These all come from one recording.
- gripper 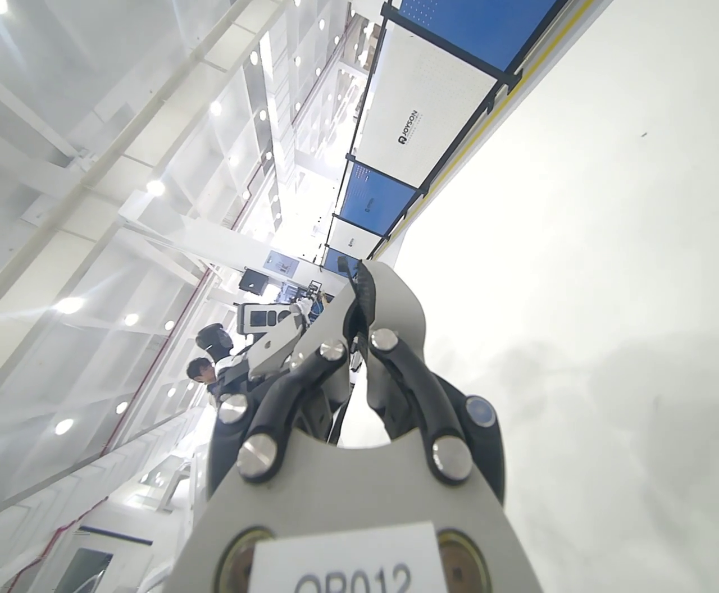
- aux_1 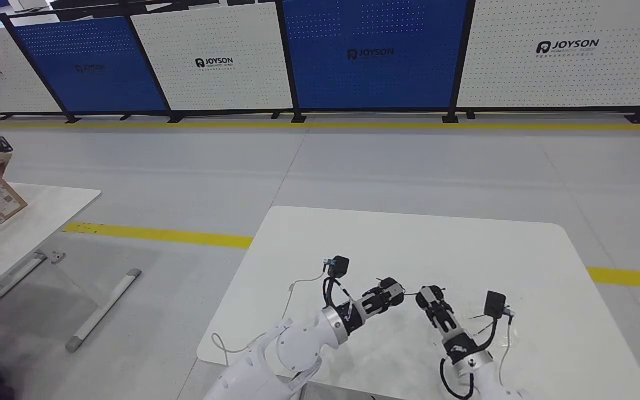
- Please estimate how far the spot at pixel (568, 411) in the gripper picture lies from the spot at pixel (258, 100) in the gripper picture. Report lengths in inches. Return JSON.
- {"value_in": 223.1}
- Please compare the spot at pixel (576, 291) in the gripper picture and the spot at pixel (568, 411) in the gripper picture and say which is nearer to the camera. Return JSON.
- {"value": "spot at pixel (568, 411) in the gripper picture"}
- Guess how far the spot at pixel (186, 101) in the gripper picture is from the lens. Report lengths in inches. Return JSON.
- {"value_in": 126.3}
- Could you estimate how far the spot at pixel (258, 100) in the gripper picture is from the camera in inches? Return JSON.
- {"value_in": 170.3}
